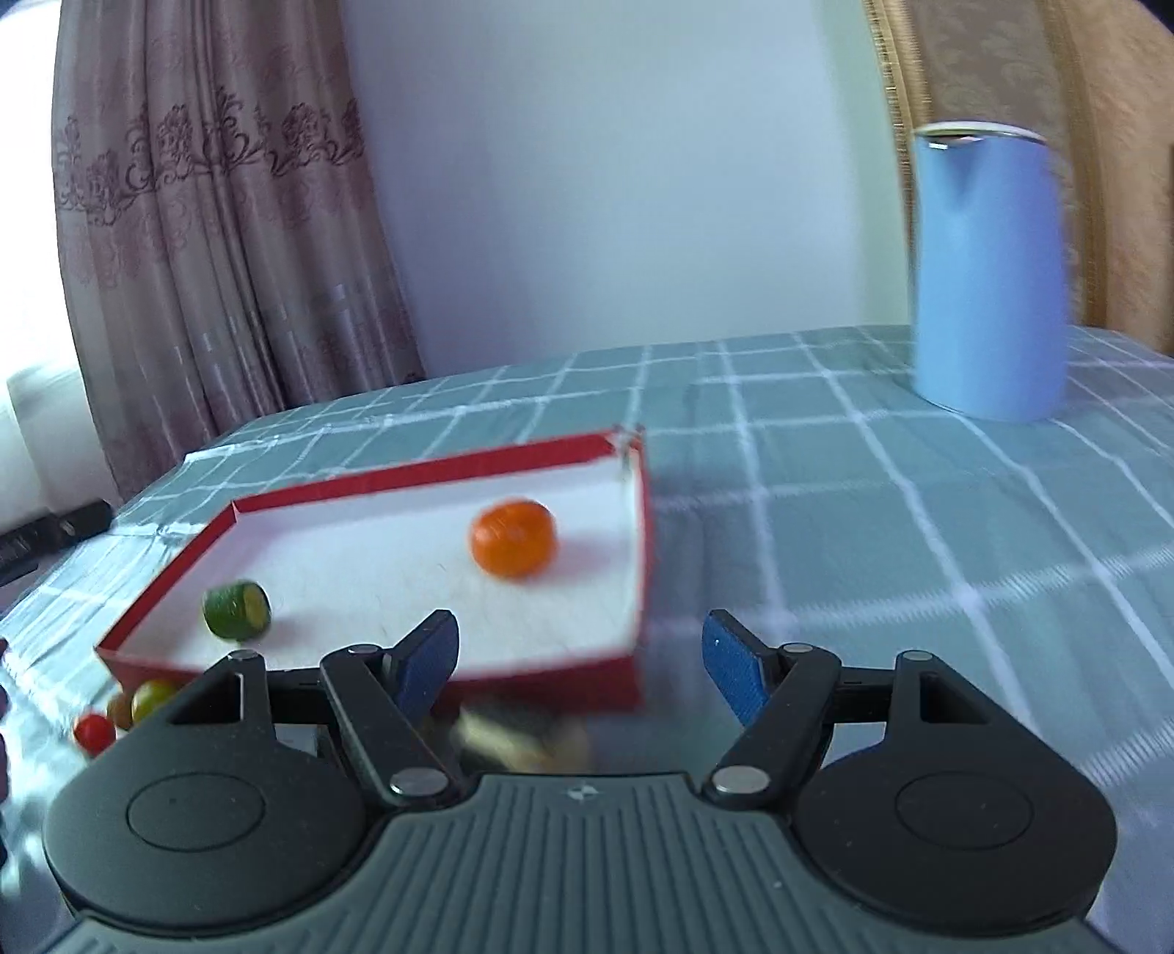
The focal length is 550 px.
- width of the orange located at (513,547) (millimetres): 46
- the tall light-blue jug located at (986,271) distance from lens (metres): 0.31
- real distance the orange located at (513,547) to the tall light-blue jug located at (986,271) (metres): 0.39
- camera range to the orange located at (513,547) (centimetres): 28
